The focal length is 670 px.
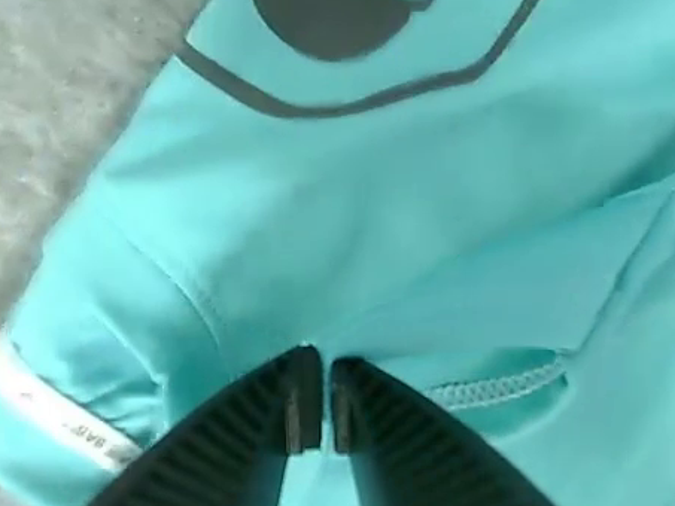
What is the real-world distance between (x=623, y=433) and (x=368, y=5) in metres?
0.142

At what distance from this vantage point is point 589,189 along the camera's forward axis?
0.543ft

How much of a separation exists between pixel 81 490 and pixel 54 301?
0.167ft

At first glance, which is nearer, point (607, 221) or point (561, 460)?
point (607, 221)

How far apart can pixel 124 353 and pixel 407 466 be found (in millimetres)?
92

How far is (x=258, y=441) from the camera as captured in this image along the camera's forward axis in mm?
105

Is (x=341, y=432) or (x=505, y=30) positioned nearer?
(x=341, y=432)

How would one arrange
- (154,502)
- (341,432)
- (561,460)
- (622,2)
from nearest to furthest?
(154,502) < (341,432) < (622,2) < (561,460)

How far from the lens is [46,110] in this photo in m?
0.167

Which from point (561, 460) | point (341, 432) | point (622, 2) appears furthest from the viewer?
point (561, 460)

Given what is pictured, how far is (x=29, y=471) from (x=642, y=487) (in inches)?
6.93

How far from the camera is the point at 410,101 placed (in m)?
0.160

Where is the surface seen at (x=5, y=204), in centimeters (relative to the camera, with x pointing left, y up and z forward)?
(8.5, 1.2, 17.7)

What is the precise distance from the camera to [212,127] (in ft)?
0.524

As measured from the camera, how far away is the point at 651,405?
19.4 cm

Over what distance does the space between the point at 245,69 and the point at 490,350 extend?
0.090 m

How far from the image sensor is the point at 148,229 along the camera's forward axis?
16.1cm

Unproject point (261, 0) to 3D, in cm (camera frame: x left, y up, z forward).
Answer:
(1.7, 5.7, 15.4)

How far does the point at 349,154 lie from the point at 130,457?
0.096 metres

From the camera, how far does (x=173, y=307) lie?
0.167m

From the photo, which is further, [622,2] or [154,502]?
[622,2]

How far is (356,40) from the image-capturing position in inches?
6.16

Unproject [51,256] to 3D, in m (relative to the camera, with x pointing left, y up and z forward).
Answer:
(0.067, -0.001, 0.162)
